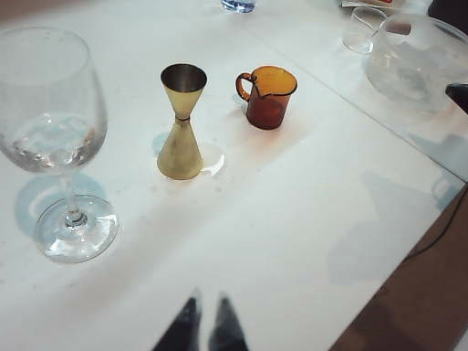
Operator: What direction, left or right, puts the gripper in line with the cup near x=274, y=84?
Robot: right
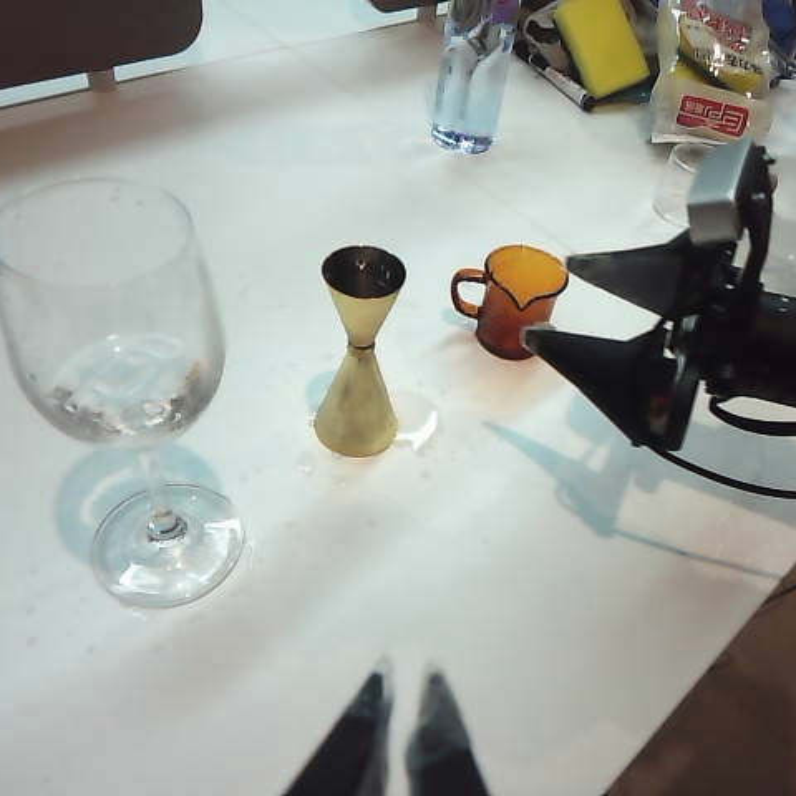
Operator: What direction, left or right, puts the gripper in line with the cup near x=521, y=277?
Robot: right
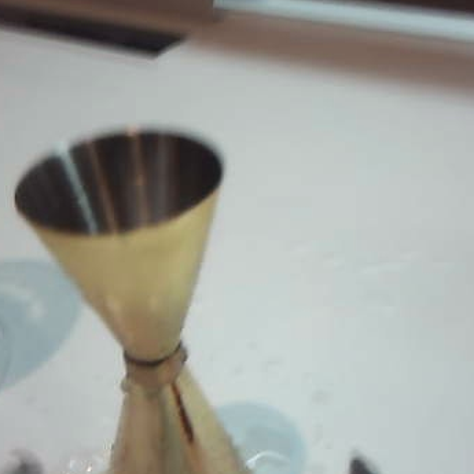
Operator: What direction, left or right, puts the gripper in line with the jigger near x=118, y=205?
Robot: left
